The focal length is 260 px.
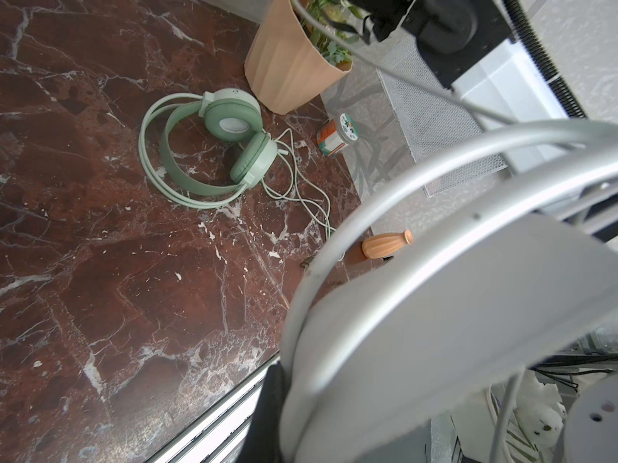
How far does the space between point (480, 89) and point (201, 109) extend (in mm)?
400

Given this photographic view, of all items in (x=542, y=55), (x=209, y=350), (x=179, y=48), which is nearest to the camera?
(x=542, y=55)

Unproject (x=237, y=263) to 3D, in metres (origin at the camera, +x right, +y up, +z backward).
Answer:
(-0.129, -0.054, -0.454)

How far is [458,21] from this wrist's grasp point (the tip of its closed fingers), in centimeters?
28.3

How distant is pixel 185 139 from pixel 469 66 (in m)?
0.414

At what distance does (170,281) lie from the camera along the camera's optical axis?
0.366 m

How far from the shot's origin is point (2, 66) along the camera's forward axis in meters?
0.292

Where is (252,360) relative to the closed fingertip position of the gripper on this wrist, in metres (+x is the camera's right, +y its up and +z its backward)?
(-0.087, -0.150, -0.332)

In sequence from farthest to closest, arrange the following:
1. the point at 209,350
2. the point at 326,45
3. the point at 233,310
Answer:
the point at 326,45 > the point at 233,310 > the point at 209,350

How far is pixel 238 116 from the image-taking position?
1.450ft

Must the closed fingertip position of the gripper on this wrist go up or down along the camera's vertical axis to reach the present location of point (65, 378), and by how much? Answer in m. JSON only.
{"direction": "down", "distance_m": 0.099}

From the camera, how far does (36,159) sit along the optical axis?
29.3cm

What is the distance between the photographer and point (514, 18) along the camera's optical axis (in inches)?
10.11

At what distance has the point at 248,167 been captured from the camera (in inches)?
17.09

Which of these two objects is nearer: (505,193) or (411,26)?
(505,193)

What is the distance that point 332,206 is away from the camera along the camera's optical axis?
27.71 inches

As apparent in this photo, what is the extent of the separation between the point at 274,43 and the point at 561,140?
55.9 cm

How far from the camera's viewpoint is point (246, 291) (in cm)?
45.1

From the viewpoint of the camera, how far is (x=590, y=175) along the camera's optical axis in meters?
0.053

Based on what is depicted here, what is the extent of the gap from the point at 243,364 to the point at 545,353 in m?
0.431

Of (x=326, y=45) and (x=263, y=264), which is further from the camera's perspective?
(x=326, y=45)

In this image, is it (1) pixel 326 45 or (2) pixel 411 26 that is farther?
(1) pixel 326 45

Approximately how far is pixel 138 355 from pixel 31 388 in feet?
0.319

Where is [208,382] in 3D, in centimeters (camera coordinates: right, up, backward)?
(-14.7, -20.5, -36.7)

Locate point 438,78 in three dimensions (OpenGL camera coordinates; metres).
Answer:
(0.123, 0.138, -0.259)

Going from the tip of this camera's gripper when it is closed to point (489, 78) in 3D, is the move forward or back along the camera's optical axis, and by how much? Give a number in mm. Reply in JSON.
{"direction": "forward", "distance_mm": 156}

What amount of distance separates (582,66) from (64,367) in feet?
3.152
